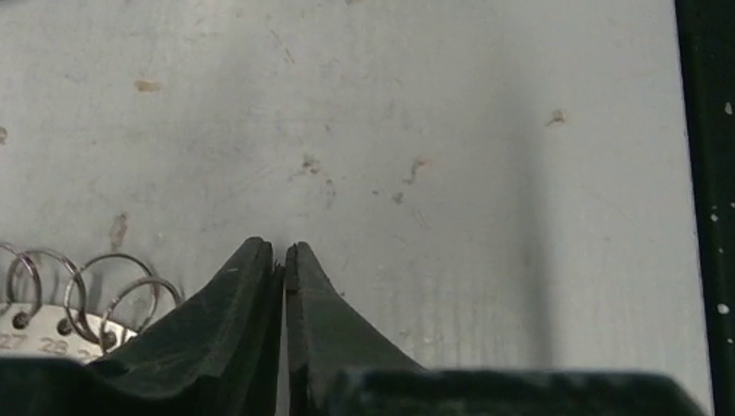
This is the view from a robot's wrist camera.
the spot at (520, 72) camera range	185mm.
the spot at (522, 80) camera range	185mm.
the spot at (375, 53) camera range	181mm.
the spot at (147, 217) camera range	163mm.
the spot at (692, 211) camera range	182mm.
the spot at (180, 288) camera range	160mm.
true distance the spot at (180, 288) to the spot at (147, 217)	21mm.
